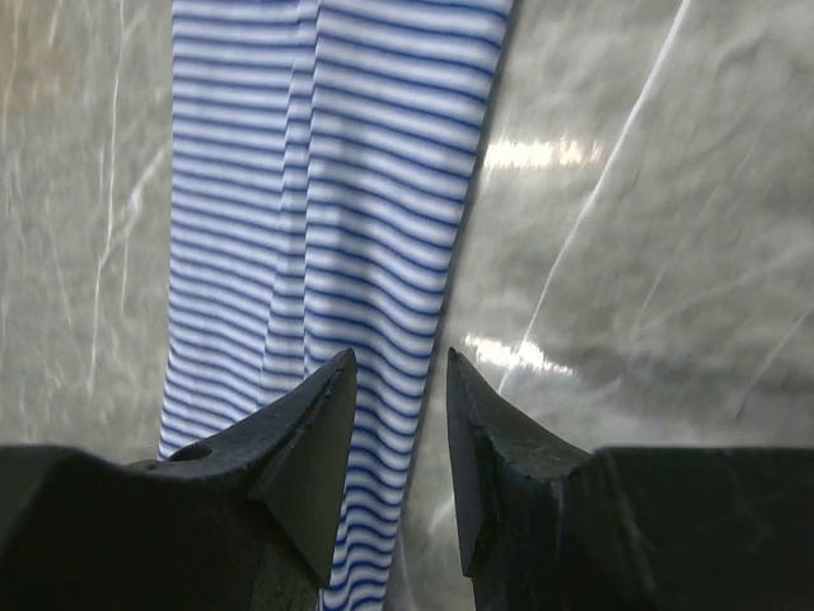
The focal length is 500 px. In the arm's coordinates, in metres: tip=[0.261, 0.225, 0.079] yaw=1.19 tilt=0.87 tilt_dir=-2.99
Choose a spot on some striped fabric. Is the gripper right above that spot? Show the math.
Striped fabric: at (328, 115)
Where the gripper would land: (490, 325)
Error right in the image: about -0.078 m
Error up in the image: about 0.090 m
Image right, in the arm's axes = (cos(yaw), sin(yaw)) = (cos(1.19), sin(1.19)) = (0.372, 0.928)
Image up, in the arm's axes = (-sin(yaw), cos(yaw)) = (-0.928, 0.372)
Move = error right * image right + error up * image up = -0.078 * (0.372, 0.928) + 0.090 * (-0.928, 0.372) = (-0.113, -0.039) m
Goal = tip + move = (0.261, 0.225) + (-0.113, -0.039) = (0.148, 0.186) m
Length of the move = sqrt((-0.113)^2 + (-0.039)^2) = 0.120 m
Lined up (within 0.02 m)? 0.120 >= 0.02, so no
